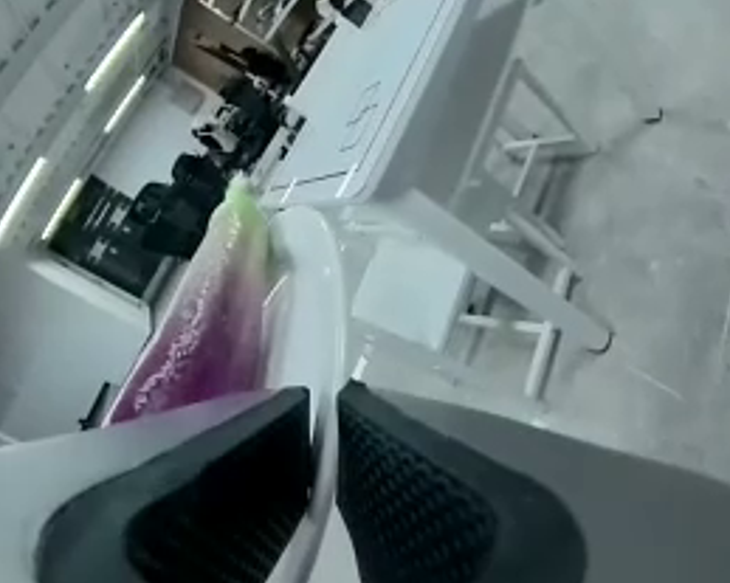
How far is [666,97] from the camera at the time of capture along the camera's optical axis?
3.516 ft

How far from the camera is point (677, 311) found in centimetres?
90.0

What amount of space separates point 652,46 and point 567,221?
2.276 feet

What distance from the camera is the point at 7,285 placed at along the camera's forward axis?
4.767 m

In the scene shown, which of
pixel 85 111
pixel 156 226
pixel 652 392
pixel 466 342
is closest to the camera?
pixel 652 392

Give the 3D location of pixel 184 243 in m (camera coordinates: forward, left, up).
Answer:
(2.530, 1.132, 0.270)

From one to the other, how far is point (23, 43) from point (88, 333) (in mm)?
4057

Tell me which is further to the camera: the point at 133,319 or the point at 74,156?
the point at 133,319

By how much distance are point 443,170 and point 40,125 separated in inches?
223.45

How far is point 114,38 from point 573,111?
222.29 inches

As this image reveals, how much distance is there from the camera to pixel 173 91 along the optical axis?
199.49 inches

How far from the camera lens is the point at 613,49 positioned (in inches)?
36.37

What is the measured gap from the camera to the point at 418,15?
774mm

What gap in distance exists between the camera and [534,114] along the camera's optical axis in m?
1.555

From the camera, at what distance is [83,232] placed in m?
4.957

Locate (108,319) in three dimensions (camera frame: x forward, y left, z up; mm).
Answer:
(5562, 3619, -546)

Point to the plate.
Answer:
(308, 302)

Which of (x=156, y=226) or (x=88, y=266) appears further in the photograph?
(x=88, y=266)

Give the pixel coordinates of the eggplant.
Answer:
(207, 308)
